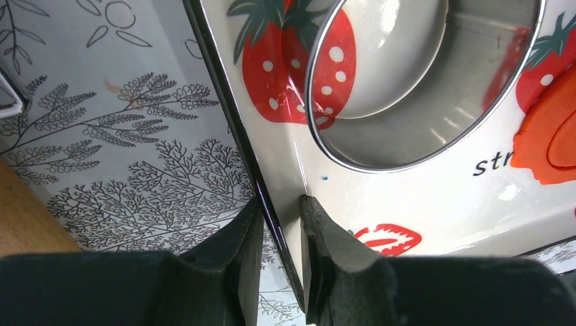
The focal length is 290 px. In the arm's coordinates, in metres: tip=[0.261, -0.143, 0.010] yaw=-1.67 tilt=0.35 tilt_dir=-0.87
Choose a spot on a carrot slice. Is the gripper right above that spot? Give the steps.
Carrot slice: at (545, 138)
Going straight down, the gripper lands at: (284, 200)
Gap right in the image ≈ 0.150 m
Gap up in the image ≈ 0.019 m
Image right, in the arm's axes = (cos(yaw), sin(yaw)) = (cos(-1.67), sin(-1.67)) = (-0.099, -0.995)
Image up, in the arm's axes = (-sin(yaw), cos(yaw)) = (0.995, -0.099)
Move = gap right * image right + gap up * image up = 0.150 * (-0.099, -0.995) + 0.019 * (0.995, -0.099) = (0.004, -0.151) m
New position = tip + move = (0.261, -0.143) + (0.004, -0.151) = (0.265, -0.294) m
Length of the move = sqrt(0.004^2 + (-0.151)^2) = 0.151 m
Lined up (within 0.02 m)? 0.151 >= 0.02, so no
